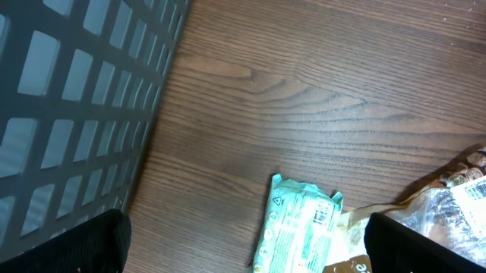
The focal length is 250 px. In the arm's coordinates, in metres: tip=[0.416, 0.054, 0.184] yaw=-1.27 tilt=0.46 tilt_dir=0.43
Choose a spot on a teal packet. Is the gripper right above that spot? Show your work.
Teal packet: at (302, 213)
Where the gripper would land: (253, 166)
Gap right in the picture ≈ 0.053 m
Gap up in the picture ≈ -0.046 m
Picture right, in the arm's axes = (cos(yaw), sin(yaw)) = (cos(-1.27), sin(-1.27)) = (0.296, -0.955)
Picture up, in the arm's axes = (-sin(yaw), cos(yaw)) = (0.955, 0.296)
Move = gap right · picture right + gap up · picture up = 0.053 · (0.296, -0.955) + (-0.046) · (0.955, 0.296) = (-0.028, -0.064) m
New position = tip + move = (0.416, 0.054) + (-0.028, -0.064) = (0.388, -0.010) m
Distance to move = √((-0.028)² + (-0.064)²) = 0.070 m
Lined up (within 0.02 m)? 0.070 ≥ 0.02, so no
